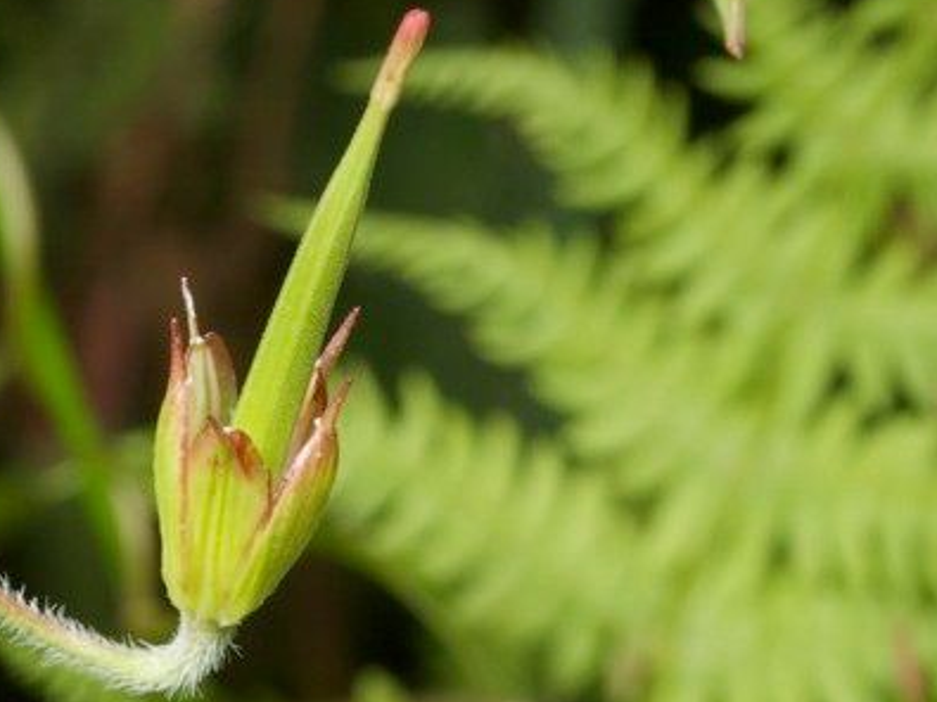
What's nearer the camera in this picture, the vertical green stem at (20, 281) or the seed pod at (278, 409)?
the seed pod
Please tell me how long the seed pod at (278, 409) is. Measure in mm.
27 mm
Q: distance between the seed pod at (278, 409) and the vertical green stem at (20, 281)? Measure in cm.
7 cm
